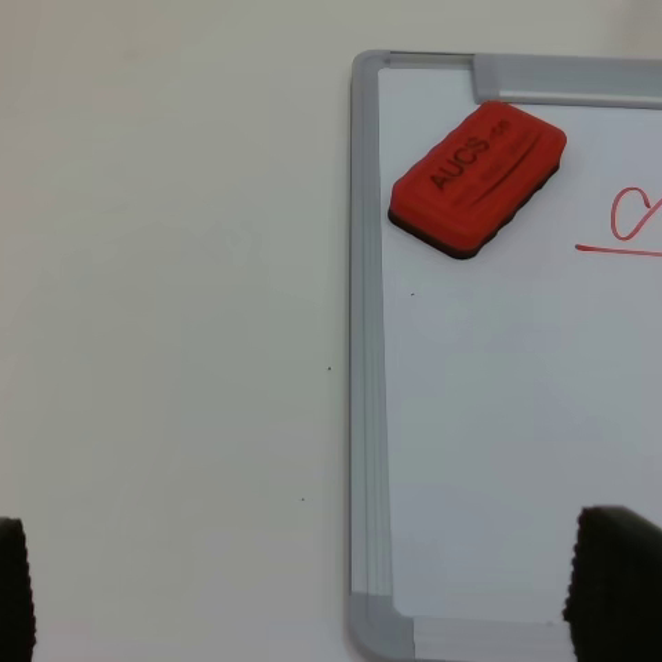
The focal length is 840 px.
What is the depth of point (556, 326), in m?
0.432
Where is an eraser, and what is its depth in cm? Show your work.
Location: (472, 182)
Opposite edges: (441, 141), (514, 213)
Apparent size = sqrt((514 - 441)^2 + (213 - 141)^2) = 103 px
Actual size: about 6.0 cm
Distance = focal length * actual size / apparent size = 840 * 6.0 / 103 = 48.9 cm
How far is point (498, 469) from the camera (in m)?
0.380
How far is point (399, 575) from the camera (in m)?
0.350
